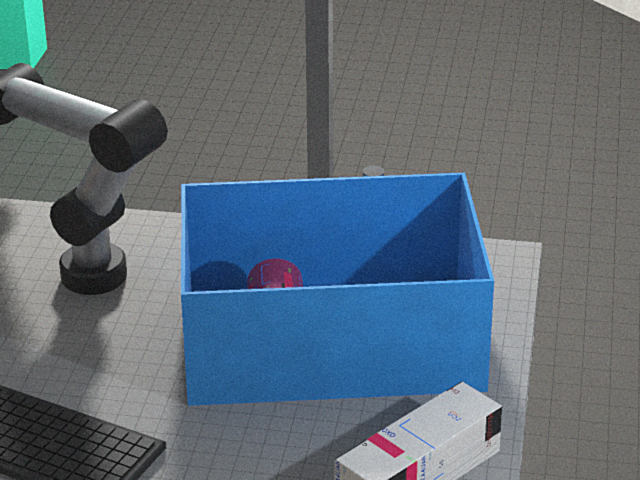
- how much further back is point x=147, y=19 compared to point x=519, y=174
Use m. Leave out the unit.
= 0.79
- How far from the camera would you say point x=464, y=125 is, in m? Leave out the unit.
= 4.45
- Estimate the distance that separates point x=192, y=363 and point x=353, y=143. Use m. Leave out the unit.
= 2.36
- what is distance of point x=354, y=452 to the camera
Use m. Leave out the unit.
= 1.91
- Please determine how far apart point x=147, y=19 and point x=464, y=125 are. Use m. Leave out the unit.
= 1.13
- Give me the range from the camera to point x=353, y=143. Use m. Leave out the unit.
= 4.37
